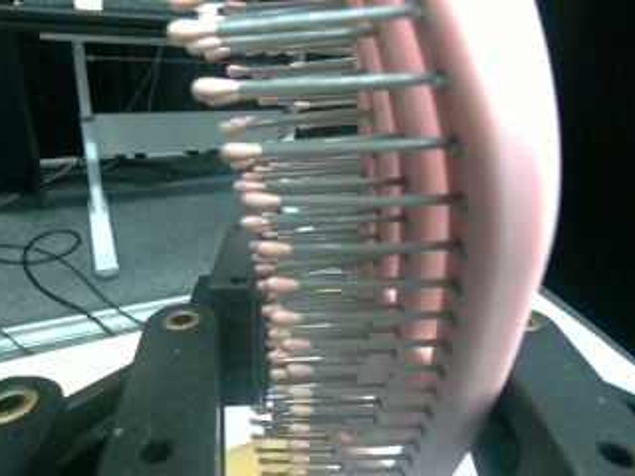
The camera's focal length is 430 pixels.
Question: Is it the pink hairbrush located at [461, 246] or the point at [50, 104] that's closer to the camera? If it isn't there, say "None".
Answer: The pink hairbrush located at [461, 246].

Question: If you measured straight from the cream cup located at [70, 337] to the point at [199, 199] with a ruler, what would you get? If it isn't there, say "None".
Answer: None

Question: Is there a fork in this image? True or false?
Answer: False.

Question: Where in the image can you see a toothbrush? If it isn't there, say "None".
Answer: None

